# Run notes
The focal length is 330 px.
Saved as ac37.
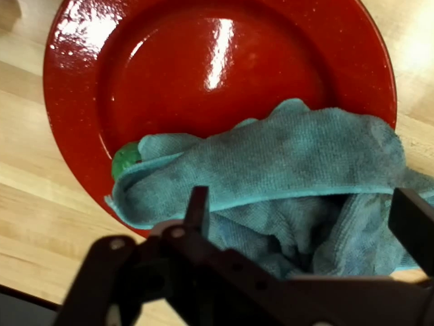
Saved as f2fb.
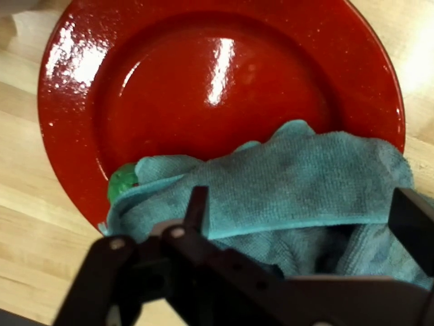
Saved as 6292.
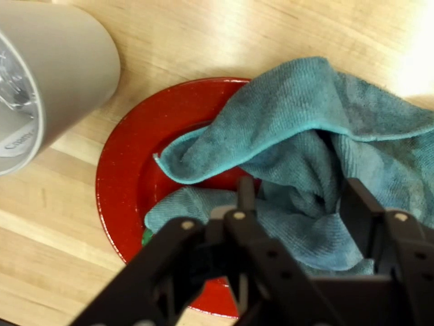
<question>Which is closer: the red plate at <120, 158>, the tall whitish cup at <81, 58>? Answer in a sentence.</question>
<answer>Measured from the camera, the closer of the red plate at <120, 158> and the tall whitish cup at <81, 58> is the tall whitish cup.</answer>
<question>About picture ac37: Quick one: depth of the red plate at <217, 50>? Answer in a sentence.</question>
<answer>The red plate at <217, 50> lies at roughly 24 centimetres from the camera.</answer>
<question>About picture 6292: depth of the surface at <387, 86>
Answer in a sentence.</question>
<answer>The estimated depth of the surface at <387, 86> from the camera is 25 centimetres.</answer>
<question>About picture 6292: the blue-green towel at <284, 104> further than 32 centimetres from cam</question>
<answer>nope</answer>
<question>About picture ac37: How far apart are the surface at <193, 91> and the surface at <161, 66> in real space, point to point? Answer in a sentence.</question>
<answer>The estimated distance from the surface at <161, 66> to the surface at <193, 91> is 3 centimetres.</answer>
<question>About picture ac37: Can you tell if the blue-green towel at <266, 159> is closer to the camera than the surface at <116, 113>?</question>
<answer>yep</answer>
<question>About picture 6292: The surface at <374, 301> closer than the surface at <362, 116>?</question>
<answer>yep</answer>
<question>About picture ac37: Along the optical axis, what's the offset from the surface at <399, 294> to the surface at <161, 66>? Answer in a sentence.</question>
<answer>Taking the surface at <399, 294> as the reference, the surface at <161, 66> is farther away by 17 centimetres.</answer>
